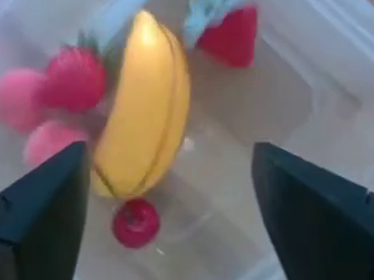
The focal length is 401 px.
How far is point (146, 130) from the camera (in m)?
0.191
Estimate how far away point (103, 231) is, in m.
0.235
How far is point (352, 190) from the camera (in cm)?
7.7
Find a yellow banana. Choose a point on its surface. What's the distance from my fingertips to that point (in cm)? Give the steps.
Where the fingertips would meet: pixel (183, 160), depth ≈ 10.9 cm
Yellow banana: pixel (144, 104), depth ≈ 19.0 cm
Ahead = object depth - fingertip depth = 19.0 - 10.9 = 8.1 cm
Right of the fingertips ≈ -1.0 cm
Down from the fingertips ≈ -1.3 cm
Straight-line distance = √(ahead² + right² + down²) = √(8.1² + (-1.0)² + (-1.3)²) = 8.3 cm
